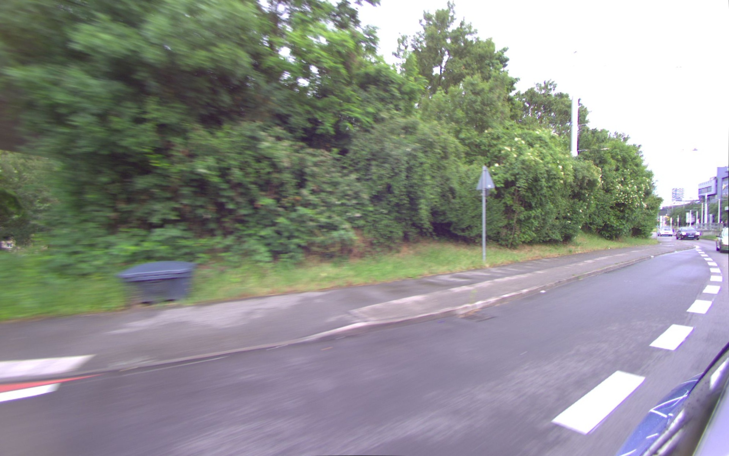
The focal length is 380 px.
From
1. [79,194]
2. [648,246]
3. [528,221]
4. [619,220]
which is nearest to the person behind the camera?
[79,194]

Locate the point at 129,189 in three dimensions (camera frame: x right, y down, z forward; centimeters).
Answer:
(-548, -79, 898)

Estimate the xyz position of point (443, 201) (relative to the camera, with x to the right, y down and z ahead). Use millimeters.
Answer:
(2897, -741, 13015)

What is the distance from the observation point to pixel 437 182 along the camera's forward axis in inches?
490

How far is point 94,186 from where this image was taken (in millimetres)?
10099

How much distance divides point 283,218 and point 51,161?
480 cm

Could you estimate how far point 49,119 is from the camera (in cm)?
775

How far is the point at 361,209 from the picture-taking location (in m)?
10.5

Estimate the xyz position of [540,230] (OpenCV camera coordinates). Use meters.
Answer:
(8.63, 0.32, 18.00)

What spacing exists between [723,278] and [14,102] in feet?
61.3

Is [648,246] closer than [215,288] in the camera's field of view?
No

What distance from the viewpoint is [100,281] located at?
23.1 ft

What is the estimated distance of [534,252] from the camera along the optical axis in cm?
1534

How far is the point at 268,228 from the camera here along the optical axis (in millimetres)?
9318

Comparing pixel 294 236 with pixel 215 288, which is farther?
pixel 294 236

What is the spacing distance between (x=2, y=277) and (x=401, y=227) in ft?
30.6

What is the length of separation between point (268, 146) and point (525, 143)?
35.1 feet

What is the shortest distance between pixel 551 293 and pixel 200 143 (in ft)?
27.9

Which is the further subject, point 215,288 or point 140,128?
point 140,128

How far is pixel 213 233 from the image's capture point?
9.56 metres

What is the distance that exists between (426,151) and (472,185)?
3.53 meters

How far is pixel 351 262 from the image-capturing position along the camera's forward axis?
32.9 feet

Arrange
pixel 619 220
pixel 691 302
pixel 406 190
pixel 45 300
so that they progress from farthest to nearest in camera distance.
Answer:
pixel 619 220 → pixel 406 190 → pixel 691 302 → pixel 45 300
